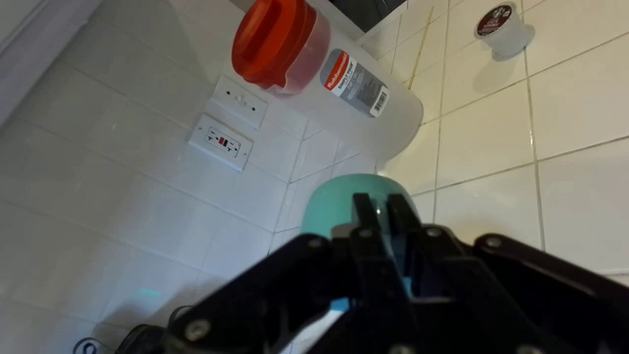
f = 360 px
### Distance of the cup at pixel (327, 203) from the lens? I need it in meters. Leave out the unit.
0.196

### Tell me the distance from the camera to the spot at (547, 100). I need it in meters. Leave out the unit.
0.363

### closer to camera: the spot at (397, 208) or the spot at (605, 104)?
spot at (397, 208)

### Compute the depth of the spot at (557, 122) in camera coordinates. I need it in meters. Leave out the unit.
0.344

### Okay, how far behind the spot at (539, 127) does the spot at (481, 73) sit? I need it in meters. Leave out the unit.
0.098

